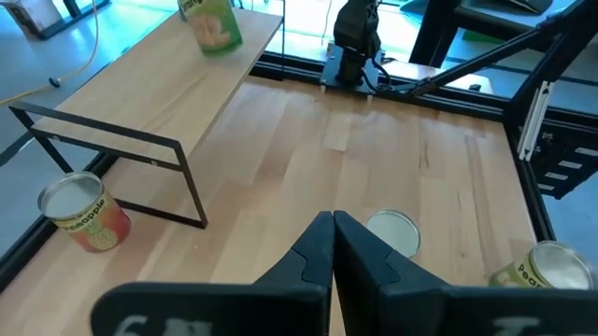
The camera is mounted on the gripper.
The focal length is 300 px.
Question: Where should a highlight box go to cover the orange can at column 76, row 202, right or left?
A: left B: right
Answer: A: left

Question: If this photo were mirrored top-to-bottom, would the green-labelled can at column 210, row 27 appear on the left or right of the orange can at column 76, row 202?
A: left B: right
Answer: B: right

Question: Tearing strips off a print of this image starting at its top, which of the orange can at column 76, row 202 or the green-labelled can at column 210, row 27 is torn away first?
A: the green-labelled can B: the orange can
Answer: A: the green-labelled can

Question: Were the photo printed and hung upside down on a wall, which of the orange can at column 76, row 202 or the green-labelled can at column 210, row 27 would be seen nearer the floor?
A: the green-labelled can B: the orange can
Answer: A: the green-labelled can

